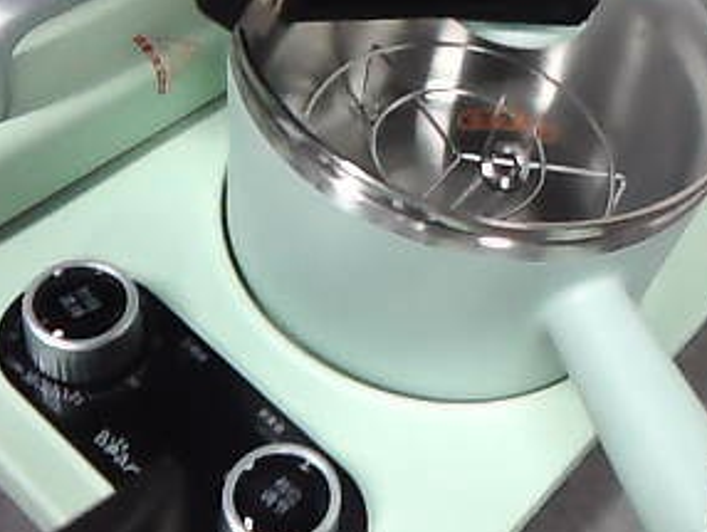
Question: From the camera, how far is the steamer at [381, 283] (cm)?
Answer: 31.3 cm.

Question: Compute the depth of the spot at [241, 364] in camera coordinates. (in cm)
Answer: 35.9 cm.

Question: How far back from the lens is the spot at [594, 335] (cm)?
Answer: 30.4 cm.

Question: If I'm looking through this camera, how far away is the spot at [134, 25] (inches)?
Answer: 15.2 in.

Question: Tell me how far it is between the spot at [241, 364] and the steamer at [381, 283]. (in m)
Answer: 0.068 m.

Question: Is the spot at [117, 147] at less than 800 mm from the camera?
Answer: Yes.

